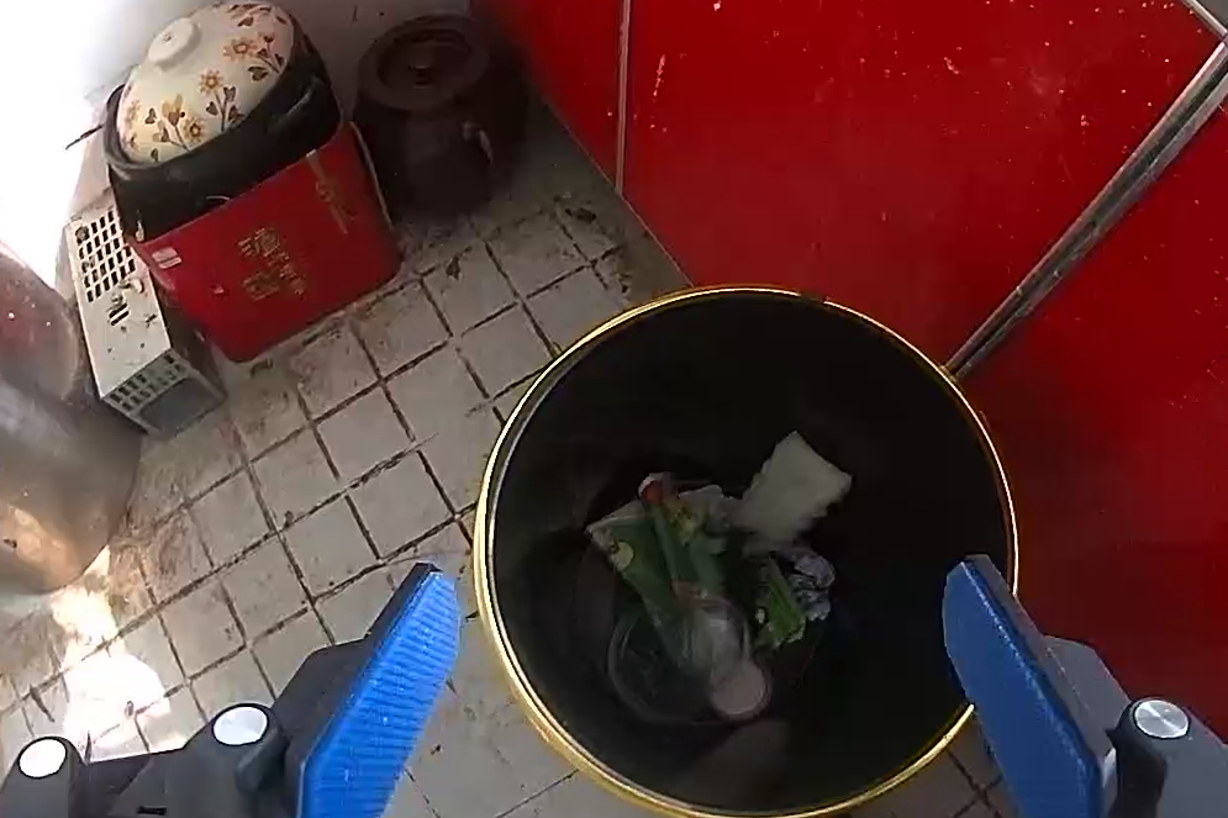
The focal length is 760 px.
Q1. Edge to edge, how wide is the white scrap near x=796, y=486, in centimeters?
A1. 4.9cm

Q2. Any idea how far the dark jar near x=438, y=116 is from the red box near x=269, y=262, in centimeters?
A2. 24.9cm

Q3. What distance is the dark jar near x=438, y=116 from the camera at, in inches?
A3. 31.0in

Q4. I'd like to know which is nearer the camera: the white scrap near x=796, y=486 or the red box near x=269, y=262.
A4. The white scrap

